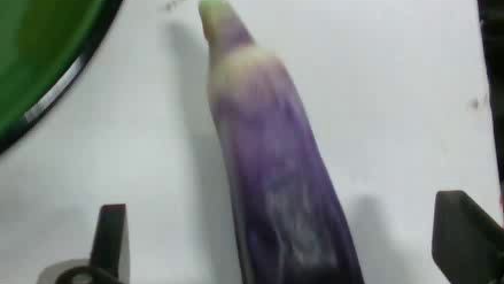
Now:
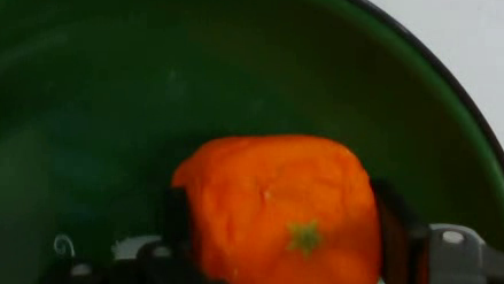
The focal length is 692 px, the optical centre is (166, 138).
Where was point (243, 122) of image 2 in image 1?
out of view
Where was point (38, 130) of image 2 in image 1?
out of view
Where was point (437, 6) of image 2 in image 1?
out of view
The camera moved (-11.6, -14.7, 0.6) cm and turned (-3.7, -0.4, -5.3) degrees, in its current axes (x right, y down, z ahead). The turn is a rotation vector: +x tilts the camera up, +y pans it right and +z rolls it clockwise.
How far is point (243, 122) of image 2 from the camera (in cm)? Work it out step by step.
In image 1: out of view, so can't triangulate
Depth by eye ~ 23.1 cm
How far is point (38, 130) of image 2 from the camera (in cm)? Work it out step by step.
In image 1: out of view, so can't triangulate
Depth by eye ~ 22.4 cm
